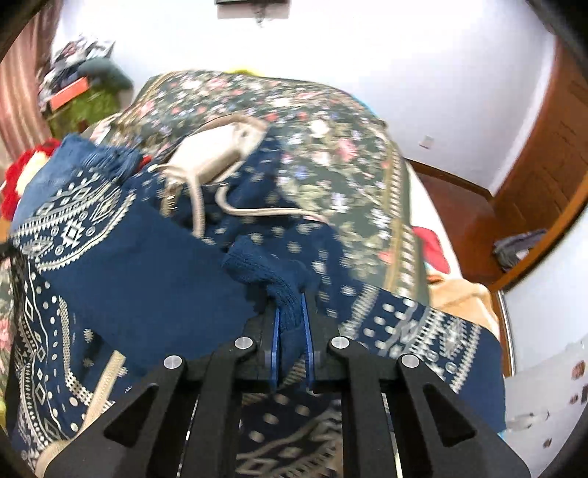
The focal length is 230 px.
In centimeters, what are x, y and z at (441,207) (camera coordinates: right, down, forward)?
(100.4, -23.1, 121.4)

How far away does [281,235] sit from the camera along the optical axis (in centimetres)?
22.5

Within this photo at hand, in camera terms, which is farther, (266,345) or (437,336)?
(437,336)

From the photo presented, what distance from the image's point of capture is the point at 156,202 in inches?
7.91

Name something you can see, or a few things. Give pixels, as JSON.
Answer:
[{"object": "wooden door", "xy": [543, 154]}]

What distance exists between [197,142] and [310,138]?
0.219 metres

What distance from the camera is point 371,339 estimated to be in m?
0.189

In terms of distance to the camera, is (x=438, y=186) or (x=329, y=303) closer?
(x=329, y=303)

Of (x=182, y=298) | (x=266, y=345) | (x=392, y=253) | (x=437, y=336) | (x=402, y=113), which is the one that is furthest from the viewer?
(x=402, y=113)

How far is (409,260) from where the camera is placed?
0.255 metres

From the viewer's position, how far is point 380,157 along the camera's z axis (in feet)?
1.423

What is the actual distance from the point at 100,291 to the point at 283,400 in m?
0.189

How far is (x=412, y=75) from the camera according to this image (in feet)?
3.000

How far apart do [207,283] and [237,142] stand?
190 mm

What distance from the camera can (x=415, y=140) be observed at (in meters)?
1.265

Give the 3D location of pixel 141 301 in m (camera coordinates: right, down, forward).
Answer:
(-0.123, 0.049, 0.159)

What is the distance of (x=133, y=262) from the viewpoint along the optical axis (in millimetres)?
175

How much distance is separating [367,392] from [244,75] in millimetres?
748
